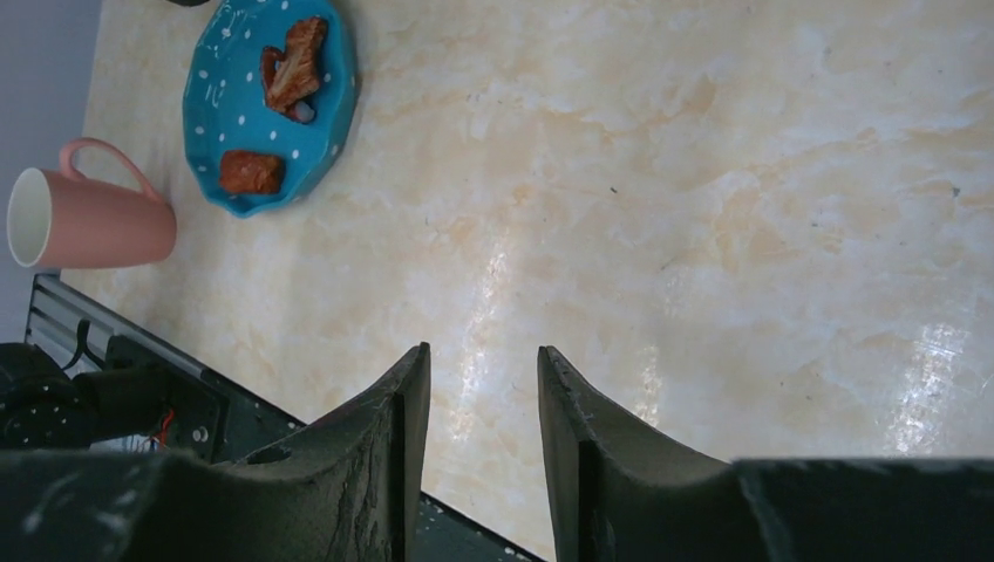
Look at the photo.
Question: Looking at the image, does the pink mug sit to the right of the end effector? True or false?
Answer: False.

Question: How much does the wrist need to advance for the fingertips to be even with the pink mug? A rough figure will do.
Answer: 23 cm.

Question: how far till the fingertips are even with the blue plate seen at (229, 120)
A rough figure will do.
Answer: 31 cm.

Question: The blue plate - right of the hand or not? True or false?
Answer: False.

